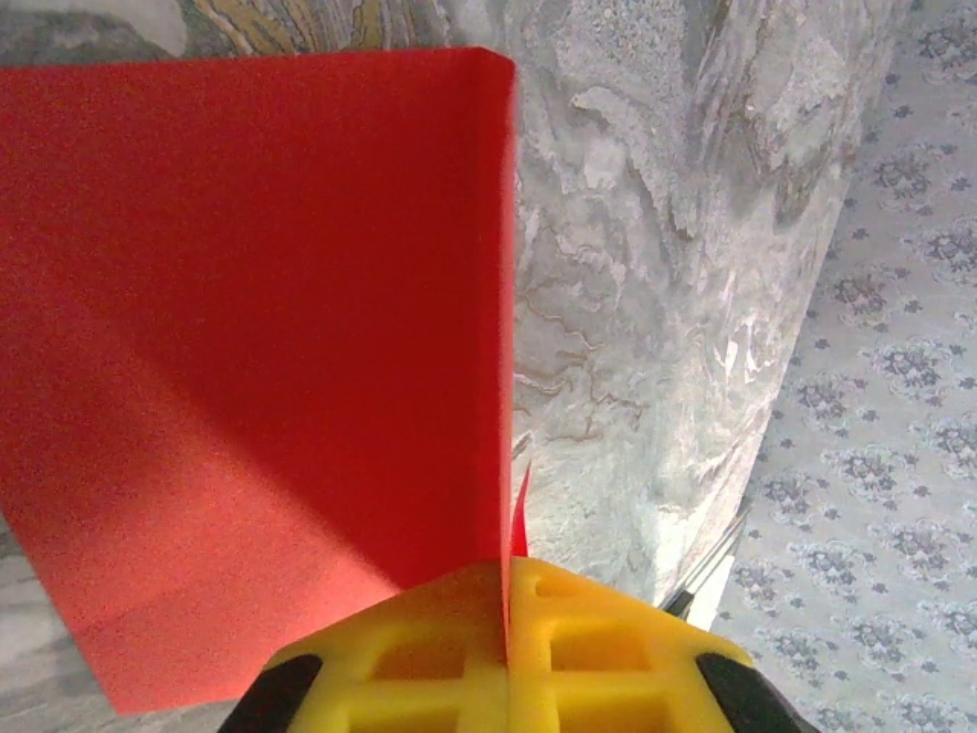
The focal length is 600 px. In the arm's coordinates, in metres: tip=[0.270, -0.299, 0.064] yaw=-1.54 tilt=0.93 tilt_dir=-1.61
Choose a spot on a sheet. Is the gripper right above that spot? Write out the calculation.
Sheet: pixel (261, 351)
Where the gripper would land: (329, 487)
Error right in the picture ≈ -0.006 m
Error up in the picture ≈ 0.031 m
Picture right, in the arm's axes = (cos(yaw), sin(yaw)) = (cos(-1.54), sin(-1.54)) = (0.031, -1.000)
Picture up, in the arm's axes = (-sin(yaw), cos(yaw)) = (1.000, 0.031)
Move = error right · picture right + error up · picture up = -0.006 · (0.031, -1.000) + 0.031 · (1.000, 0.031) = (0.031, 0.007) m
Target = tip + move = (0.270, -0.299) + (0.031, 0.007) = (0.301, -0.292) m
Distance to move = √(0.031² + 0.007²) = 0.032 m
Lined up (within 0.02 m)? 0.032 ≥ 0.02, so no
